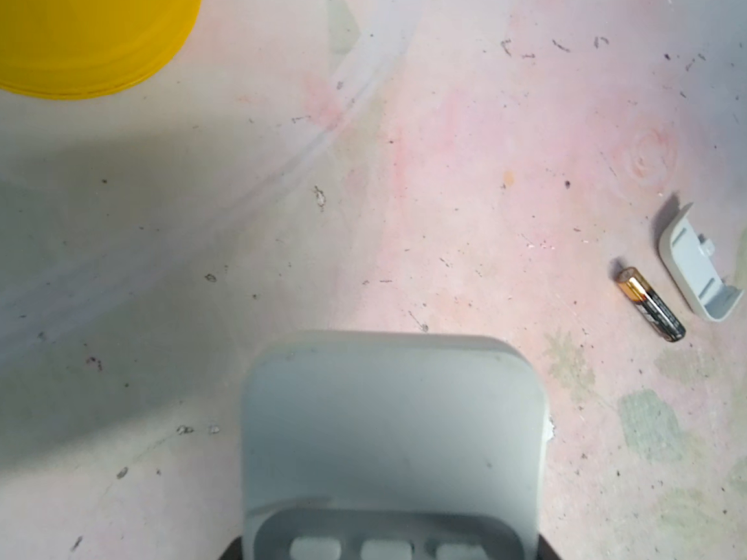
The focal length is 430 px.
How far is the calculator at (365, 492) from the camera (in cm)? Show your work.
Physical size ≈ 5.3 cm
Edges: (243, 492), (539, 492)
Size in the image = 539 − 243 = 296 px
Depth = focal length × physical size ÷ size in the image = 430 × 5.3 ÷ 296 = 7.7 cm
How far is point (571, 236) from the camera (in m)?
0.205
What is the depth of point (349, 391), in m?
0.076
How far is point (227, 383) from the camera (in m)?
0.151
